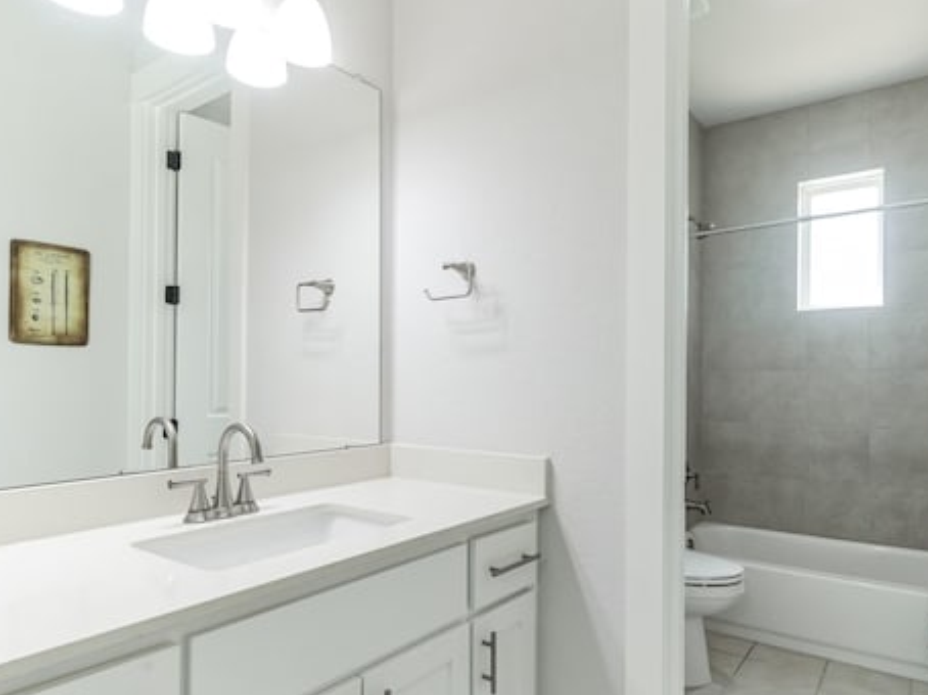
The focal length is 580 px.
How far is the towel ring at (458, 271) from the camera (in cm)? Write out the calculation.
Edges: (423, 290), (476, 290)
Real size ≈ 15.1 cm
Size in pixels = 476 − 423 = 53 px
Depth = focal length × real size ÷ size in pixels = 580 × 15.1 ÷ 53 = 165.2 cm
